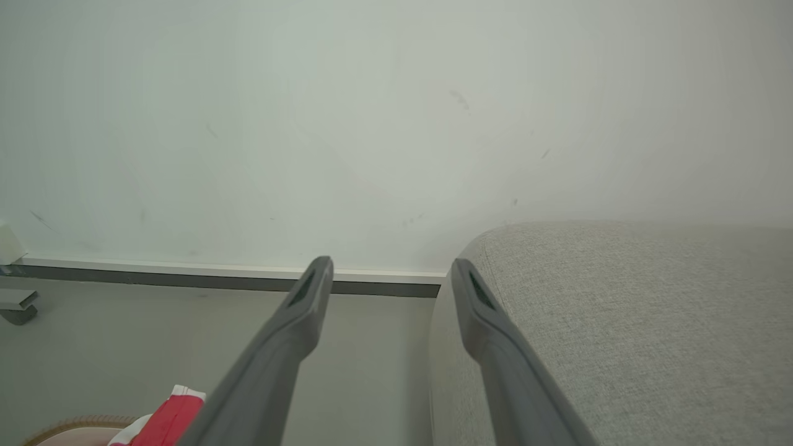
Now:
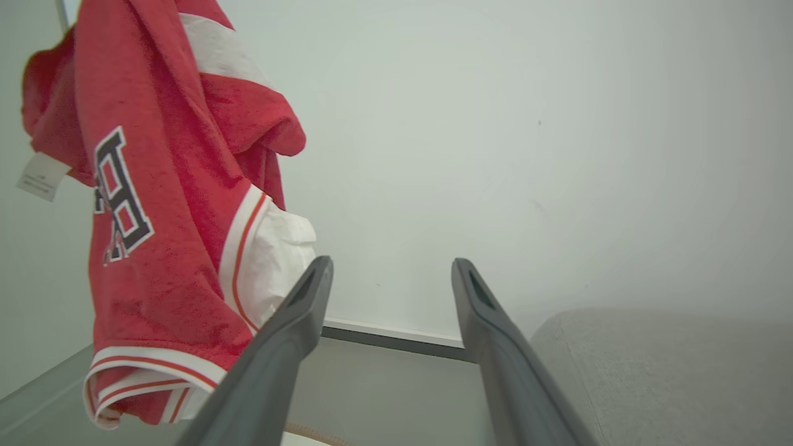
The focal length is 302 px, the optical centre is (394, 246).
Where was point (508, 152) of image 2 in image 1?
[418, 16]
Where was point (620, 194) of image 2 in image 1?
[556, 82]
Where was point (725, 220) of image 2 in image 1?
[664, 117]
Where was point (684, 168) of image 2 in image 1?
[630, 49]
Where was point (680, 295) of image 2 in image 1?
[608, 207]
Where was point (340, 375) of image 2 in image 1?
[230, 331]
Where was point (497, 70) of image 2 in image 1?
out of view
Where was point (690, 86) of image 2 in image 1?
out of view
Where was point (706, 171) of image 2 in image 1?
[653, 54]
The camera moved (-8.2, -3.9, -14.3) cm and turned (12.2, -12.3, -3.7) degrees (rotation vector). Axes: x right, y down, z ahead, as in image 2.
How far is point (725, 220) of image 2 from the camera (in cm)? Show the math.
Match in image 1: (664, 117)
Lens distortion: too large to triangulate
Depth by eye ≈ 55.7 cm
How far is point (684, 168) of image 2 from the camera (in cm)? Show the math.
Match in image 1: (630, 49)
Lens distortion: too large to triangulate
Depth by eye ≈ 54.6 cm
